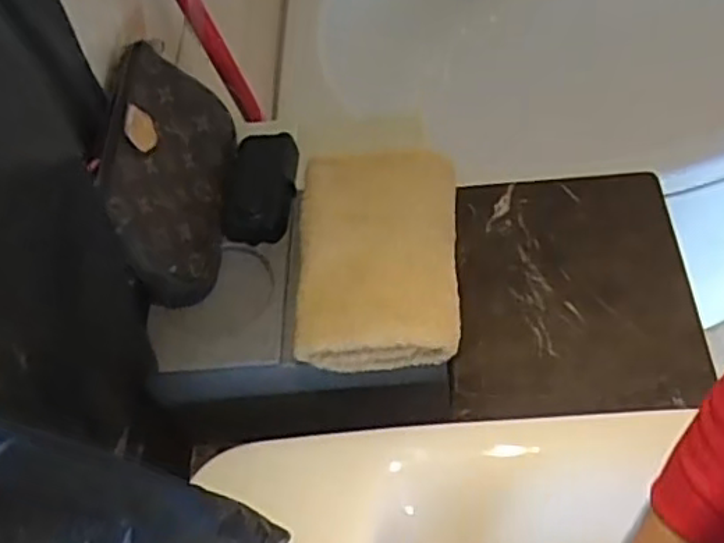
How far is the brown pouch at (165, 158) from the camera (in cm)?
63.5
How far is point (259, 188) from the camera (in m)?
0.676
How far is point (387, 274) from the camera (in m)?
0.581
